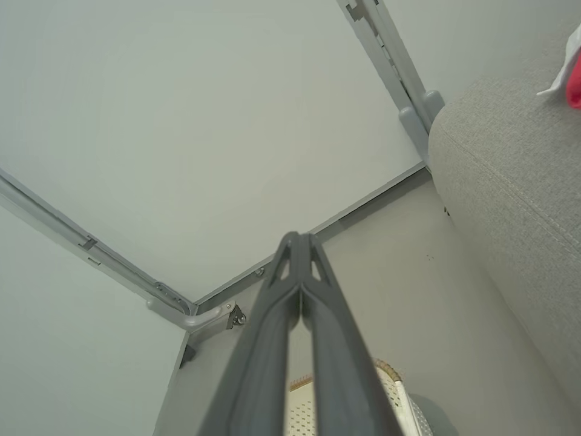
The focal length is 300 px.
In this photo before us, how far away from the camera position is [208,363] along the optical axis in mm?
947

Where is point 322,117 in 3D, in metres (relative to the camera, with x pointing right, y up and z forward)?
(0.079, 0.249, 0.739)

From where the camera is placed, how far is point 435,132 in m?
0.435

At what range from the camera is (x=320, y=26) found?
635 mm

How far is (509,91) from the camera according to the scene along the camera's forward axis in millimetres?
325

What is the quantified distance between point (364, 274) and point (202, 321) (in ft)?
1.795

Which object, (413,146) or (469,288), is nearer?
(469,288)

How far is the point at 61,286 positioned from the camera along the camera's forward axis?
0.740 meters

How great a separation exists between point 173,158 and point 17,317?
50.6cm

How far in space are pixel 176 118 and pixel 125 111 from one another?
12.5cm

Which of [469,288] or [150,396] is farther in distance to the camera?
[150,396]

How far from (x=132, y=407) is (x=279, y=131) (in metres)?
0.793

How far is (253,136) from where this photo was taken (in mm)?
764

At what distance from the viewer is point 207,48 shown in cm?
65.6

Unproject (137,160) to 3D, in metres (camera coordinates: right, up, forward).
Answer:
(-0.416, 0.154, 0.795)

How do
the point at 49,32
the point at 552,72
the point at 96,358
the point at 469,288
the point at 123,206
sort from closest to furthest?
the point at 552,72 → the point at 469,288 → the point at 49,32 → the point at 96,358 → the point at 123,206

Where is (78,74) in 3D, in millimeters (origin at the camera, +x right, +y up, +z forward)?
(-497, 336, 674)

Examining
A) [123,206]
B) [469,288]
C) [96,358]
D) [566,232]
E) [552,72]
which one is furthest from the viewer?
[123,206]

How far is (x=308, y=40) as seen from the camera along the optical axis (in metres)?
0.650

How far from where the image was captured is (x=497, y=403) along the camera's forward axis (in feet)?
1.398

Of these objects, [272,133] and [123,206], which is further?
[123,206]

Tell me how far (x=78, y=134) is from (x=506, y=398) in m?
1.046

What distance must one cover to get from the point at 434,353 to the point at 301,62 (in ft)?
2.165
